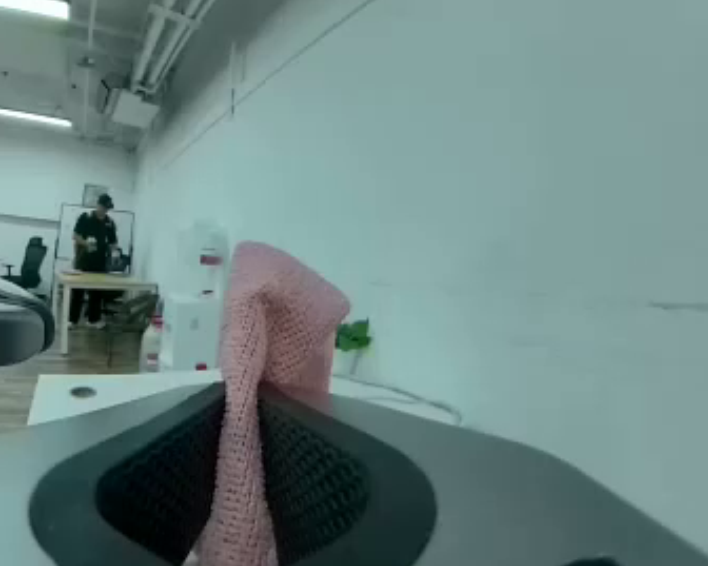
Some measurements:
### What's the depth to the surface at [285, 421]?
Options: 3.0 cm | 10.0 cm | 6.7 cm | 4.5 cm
10.0 cm

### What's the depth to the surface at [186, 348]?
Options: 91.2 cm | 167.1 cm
167.1 cm

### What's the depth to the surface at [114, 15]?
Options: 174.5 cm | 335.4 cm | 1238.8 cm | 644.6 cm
174.5 cm

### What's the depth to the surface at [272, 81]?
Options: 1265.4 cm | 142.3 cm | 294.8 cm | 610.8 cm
142.3 cm

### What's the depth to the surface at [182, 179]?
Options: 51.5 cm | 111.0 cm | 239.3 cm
239.3 cm

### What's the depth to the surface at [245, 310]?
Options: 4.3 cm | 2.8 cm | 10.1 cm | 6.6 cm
10.1 cm

